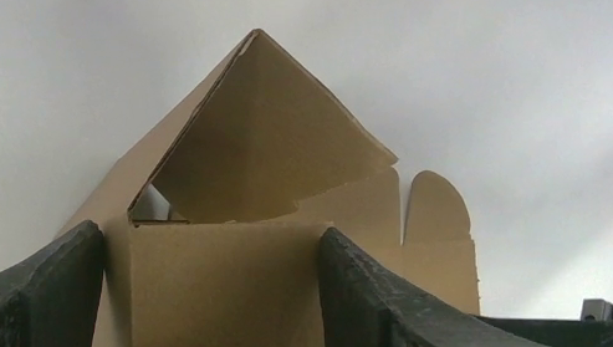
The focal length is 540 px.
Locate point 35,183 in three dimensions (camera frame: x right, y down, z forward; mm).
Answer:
(-143, 5, 267)

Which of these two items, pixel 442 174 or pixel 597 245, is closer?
pixel 442 174

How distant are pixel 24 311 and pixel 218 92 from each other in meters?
0.092

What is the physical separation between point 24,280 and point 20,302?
1.1 cm

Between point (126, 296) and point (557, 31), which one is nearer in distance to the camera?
point (126, 296)

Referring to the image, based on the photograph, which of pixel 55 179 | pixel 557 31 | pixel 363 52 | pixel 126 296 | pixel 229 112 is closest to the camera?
pixel 126 296

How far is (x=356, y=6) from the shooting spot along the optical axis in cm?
40.6

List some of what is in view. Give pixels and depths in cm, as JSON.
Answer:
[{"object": "cardboard panel", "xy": [230, 342], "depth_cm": 12.5}]

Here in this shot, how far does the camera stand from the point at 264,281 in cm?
13.0

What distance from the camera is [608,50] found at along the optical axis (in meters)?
0.578

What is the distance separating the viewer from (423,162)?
419mm

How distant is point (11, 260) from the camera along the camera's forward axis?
0.838 feet

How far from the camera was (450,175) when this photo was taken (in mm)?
432

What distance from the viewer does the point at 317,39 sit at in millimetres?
382

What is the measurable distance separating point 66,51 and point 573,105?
1.488 ft

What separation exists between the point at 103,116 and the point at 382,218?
0.663 ft

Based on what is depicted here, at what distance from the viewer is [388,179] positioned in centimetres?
39.6

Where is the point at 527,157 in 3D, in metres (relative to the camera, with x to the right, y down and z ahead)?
(0.186, -0.014, 0.485)
